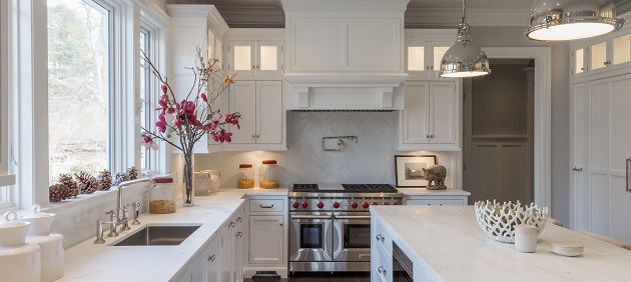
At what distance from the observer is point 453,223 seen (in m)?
2.59

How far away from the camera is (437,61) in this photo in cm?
470

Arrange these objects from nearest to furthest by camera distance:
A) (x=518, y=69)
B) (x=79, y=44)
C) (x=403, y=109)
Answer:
(x=79, y=44)
(x=403, y=109)
(x=518, y=69)

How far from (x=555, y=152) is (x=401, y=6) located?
95.6 inches

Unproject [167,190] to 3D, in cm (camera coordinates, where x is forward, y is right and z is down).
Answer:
(311, -104, 35)

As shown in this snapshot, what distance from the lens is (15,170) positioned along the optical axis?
1.98 metres

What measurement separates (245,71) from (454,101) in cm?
222

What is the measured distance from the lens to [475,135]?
6984mm

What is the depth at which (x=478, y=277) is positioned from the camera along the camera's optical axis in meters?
1.57

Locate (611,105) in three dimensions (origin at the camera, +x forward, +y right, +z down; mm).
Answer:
(4309, 2878, -346)

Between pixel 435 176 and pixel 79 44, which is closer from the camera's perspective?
pixel 79 44

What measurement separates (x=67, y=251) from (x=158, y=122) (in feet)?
3.96

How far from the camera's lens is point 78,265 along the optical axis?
1827 mm

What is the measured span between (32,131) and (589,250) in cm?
253

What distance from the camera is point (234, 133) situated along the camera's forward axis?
15.4 ft

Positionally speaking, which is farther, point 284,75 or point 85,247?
point 284,75

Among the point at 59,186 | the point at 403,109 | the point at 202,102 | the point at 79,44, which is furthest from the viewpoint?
the point at 403,109

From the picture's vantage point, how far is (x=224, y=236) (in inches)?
118

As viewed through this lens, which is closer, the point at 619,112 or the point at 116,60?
the point at 116,60

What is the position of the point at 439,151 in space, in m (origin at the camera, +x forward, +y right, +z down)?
(4.96, 1.39, 0.12)

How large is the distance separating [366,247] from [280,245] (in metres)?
0.85

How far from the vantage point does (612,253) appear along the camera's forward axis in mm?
1918

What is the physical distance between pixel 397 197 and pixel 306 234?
38.3 inches
